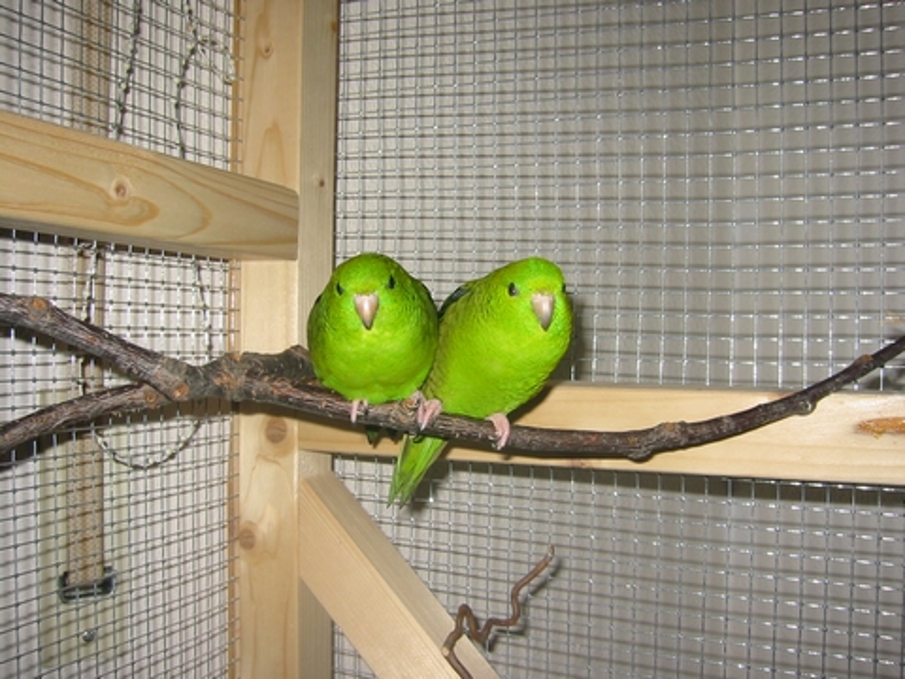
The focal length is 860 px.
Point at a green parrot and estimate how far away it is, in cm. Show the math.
Pixel: (489, 357)
Edge pixels: (389, 502), (553, 264)
Size in the image = √((553 − 389)² + (502 − 264)²) = 289 px
True size ≈ 14.0 cm
Distance from the camera = focal length × true size ÷ size in the image = 860 × 14.0 ÷ 289 = 41.7 cm
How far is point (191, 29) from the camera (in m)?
0.493
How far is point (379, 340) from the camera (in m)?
0.403
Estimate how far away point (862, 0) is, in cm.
57.7
